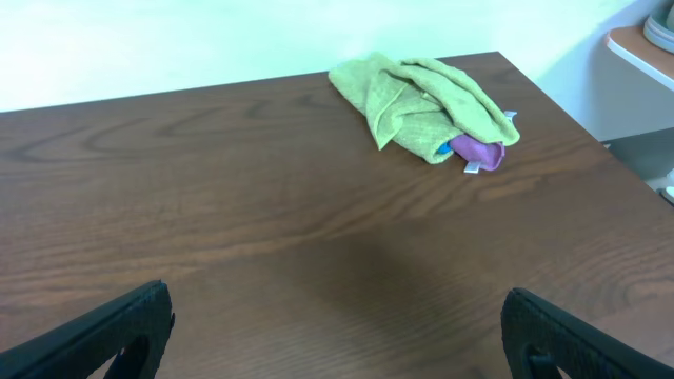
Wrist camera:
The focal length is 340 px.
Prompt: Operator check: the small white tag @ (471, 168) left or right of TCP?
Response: right

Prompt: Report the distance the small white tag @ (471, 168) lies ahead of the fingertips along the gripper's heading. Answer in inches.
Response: 15.2 inches

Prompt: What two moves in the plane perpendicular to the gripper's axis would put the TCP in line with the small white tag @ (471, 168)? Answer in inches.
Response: 7.6 inches right, then 4.2 inches down

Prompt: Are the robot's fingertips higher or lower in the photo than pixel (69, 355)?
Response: higher

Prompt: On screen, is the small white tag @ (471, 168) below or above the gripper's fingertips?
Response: above

